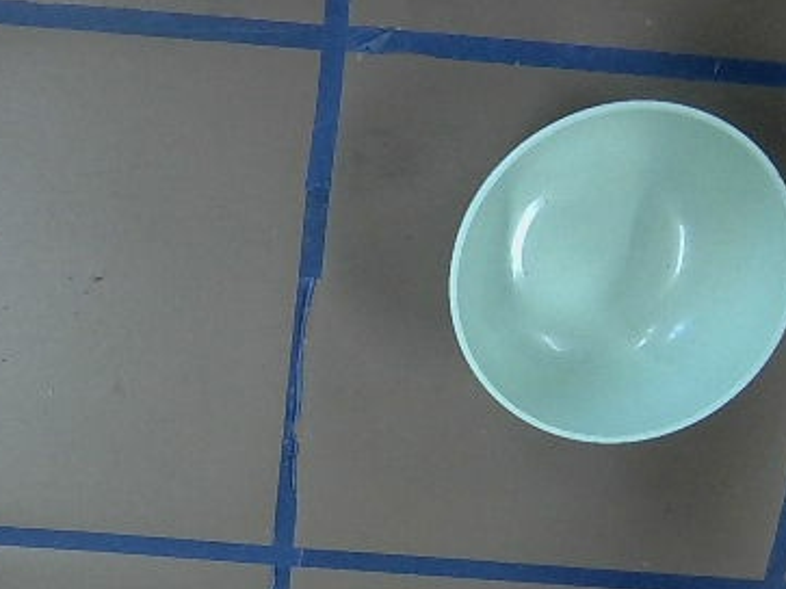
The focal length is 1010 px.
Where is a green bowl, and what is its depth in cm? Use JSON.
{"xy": [622, 284], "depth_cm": 44.1}
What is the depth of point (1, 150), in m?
0.43
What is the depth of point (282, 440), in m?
0.47
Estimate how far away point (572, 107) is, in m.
0.42
